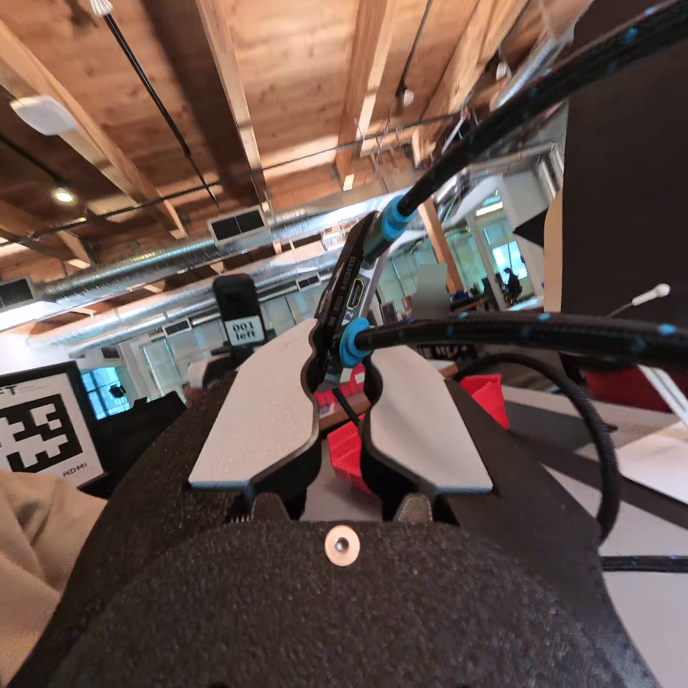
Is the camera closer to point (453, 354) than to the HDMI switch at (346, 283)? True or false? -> false
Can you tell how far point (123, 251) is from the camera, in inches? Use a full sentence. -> Point (123, 251) has a depth from the camera of 161.6 inches.
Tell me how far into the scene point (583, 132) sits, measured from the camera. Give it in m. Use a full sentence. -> From the lens, point (583, 132) is about 0.378 metres away.
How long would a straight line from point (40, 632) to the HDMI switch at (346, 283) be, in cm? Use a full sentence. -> Point (40, 632) and the HDMI switch at (346, 283) are 46.4 centimetres apart.
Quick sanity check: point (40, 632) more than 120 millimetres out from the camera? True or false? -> true
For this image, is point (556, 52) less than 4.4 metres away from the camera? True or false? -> true
